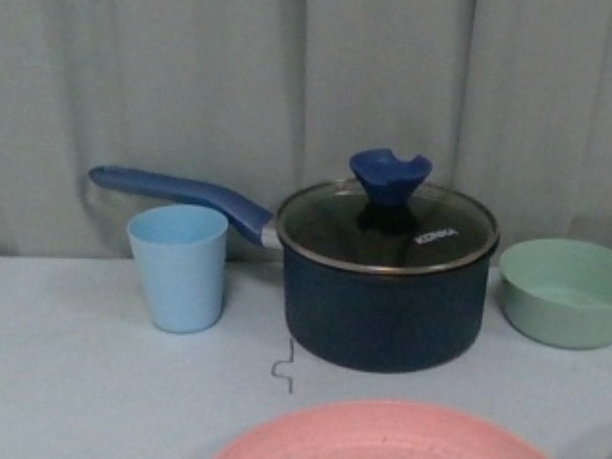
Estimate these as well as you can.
quick q: point (280, 234) under 100 cm from the cam?
=> Yes.
Depth estimate for point (307, 116), please.
=> Point (307, 116) sits about 63.1 cm away.
Guess how far point (199, 20) is from the lens.
=> About 60.0 cm.
Work out how far point (593, 197) is from the camera's viewpoint.
=> Roughly 67.1 cm.
which one is more distant point (520, 407) or point (62, 274)
=> Point (62, 274) is further.
Estimate the camera's range to point (502, 89).
=> Depth: 61.2 cm.
